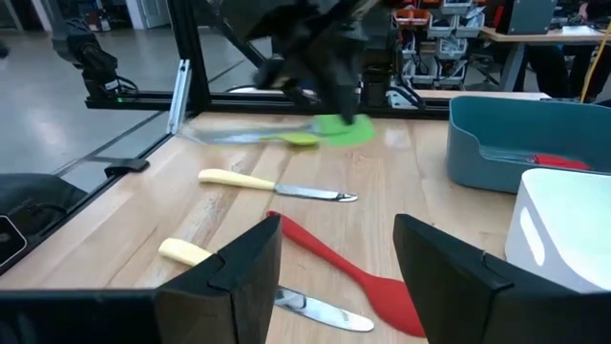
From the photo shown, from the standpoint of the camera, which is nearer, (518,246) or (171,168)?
(518,246)

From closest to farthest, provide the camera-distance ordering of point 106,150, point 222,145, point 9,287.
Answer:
point 9,287 → point 222,145 → point 106,150

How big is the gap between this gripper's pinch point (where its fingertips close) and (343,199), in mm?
278

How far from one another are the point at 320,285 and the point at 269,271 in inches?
8.20

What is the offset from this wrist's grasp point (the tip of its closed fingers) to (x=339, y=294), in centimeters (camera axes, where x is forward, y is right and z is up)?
(16.0, 1.8, -8.9)

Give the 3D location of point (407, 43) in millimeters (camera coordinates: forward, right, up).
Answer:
(1933, 632, 807)

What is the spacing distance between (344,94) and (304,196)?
15.5 cm

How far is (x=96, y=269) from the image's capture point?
0.303 meters

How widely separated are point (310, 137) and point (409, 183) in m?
0.181

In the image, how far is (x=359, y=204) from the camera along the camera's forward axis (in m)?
0.377

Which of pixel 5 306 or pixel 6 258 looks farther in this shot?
pixel 6 258

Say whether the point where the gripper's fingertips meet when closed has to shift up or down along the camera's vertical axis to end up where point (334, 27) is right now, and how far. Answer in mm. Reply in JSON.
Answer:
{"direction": "up", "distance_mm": 142}

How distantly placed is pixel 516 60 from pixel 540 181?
2.244 m

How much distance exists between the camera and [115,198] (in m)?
0.408

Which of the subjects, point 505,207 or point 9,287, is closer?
point 9,287

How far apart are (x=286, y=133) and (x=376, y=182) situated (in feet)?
0.624

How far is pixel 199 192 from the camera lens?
0.410 meters

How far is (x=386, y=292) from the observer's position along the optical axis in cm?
26.6

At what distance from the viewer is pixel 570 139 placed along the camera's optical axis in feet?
1.375

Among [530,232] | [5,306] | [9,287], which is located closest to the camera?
[5,306]

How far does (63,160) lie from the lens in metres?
1.965

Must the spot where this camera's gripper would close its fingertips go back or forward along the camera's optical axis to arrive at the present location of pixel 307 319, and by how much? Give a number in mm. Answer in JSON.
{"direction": "forward", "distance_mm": 141}

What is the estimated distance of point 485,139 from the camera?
45.9 cm

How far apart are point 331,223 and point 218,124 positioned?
35.5cm

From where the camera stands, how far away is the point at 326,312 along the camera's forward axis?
254 millimetres

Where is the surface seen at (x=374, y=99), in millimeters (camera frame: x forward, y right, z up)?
(591, 130, 138)

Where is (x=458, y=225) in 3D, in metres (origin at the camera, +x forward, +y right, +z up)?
(0.338, 0.167, -0.060)
